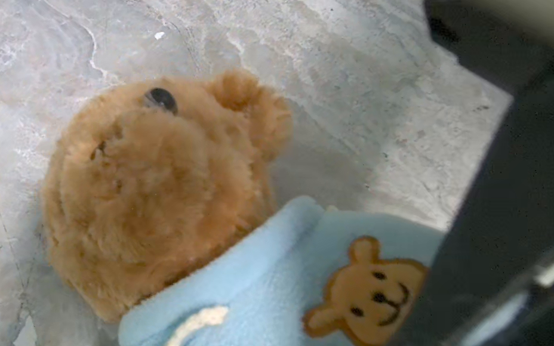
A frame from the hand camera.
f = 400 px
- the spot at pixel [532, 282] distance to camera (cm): 7.9
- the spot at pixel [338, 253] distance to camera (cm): 14.5
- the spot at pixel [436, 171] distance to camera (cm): 27.3
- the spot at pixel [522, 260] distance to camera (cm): 7.7
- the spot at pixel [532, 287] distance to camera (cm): 8.0
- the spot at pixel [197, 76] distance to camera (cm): 31.8
